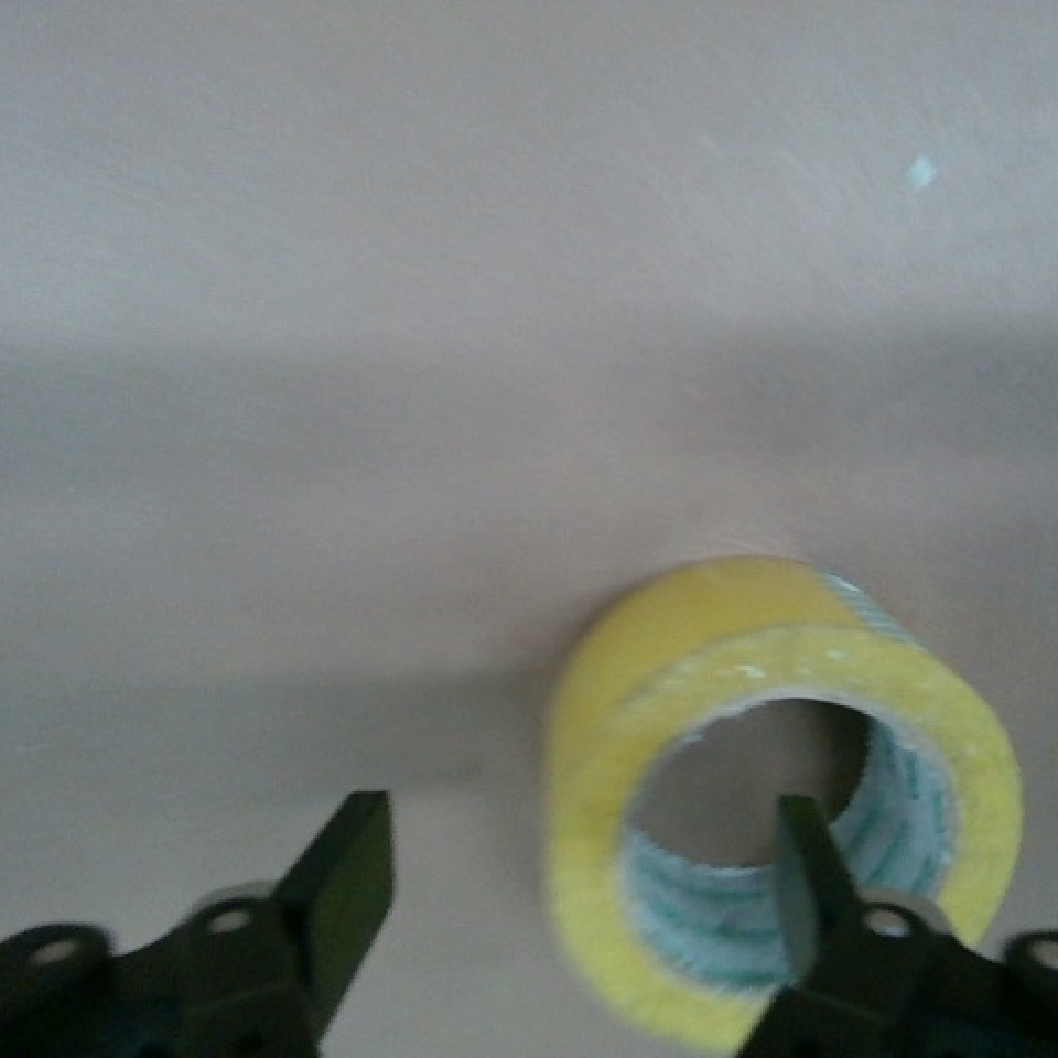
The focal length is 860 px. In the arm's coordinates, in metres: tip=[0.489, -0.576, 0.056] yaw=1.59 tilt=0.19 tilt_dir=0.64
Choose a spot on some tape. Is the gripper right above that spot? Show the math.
Tape: pixel (668, 935)
Where the gripper would land: (579, 830)
Offset right in the picture ≈ 0.019 m
Offset up in the picture ≈ -0.037 m
Picture right, in the arm's axes = (cos(yaw), sin(yaw)) = (cos(1.59), sin(1.59)) = (-0.019, 1.000)
Picture up, in the arm's axes = (-sin(yaw), cos(yaw)) = (-1.000, -0.019)
Move = offset right × picture right + offset up × picture up = 0.019 × (-0.019, 1.000) + (-0.037) × (-1.000, -0.019) = (0.037, 0.020) m
New position = tip + move = (0.489, -0.576) + (0.037, 0.020) = (0.526, -0.556) m
Length of the move = √(0.037² + 0.020²) = 0.042 m
Lined up (within 0.02 m)? 0.042 ≥ 0.02, so no
